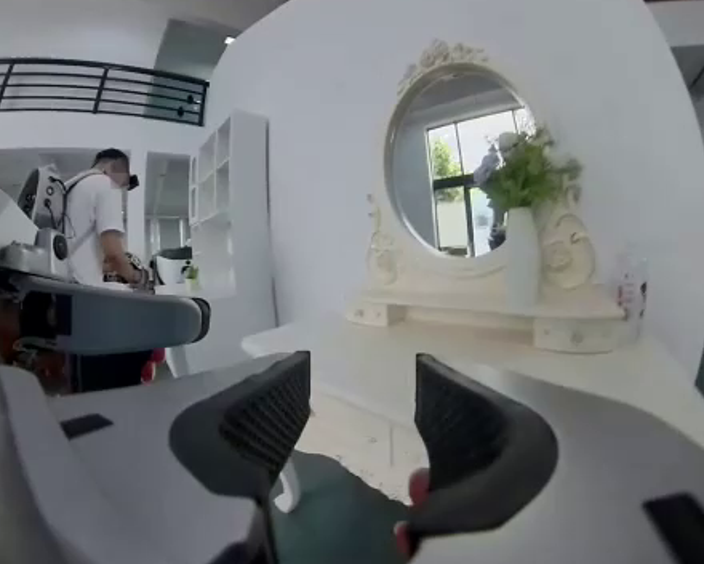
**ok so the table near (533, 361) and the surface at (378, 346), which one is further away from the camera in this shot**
The surface at (378, 346)

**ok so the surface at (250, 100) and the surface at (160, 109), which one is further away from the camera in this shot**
The surface at (160, 109)

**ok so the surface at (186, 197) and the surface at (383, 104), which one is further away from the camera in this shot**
The surface at (186, 197)

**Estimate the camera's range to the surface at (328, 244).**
Around 1059 millimeters

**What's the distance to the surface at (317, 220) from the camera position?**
Around 1089 millimeters

